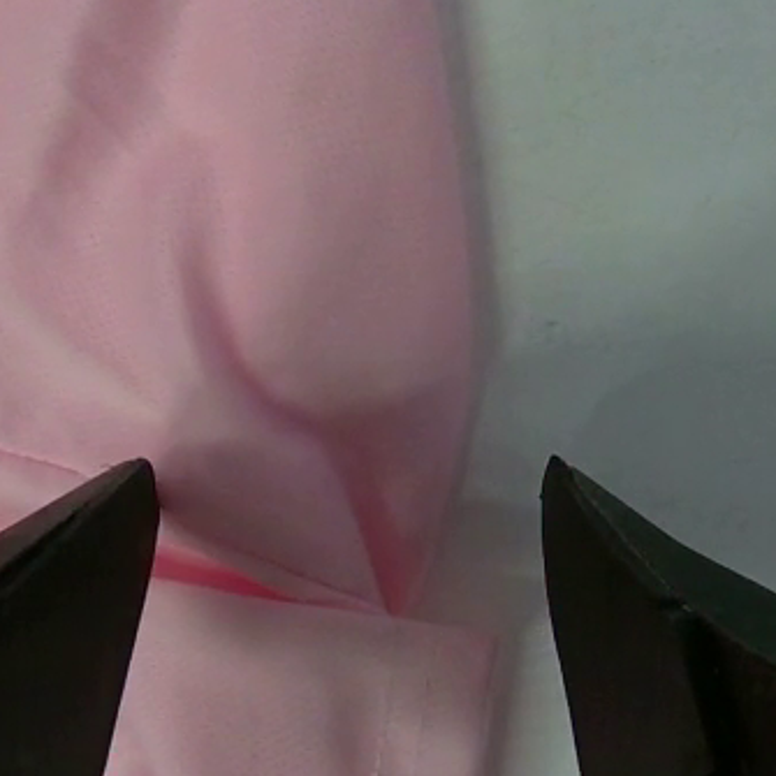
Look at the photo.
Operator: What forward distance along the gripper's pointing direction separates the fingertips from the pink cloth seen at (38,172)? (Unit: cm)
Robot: 4.5 cm
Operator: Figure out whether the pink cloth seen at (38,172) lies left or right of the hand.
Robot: Left
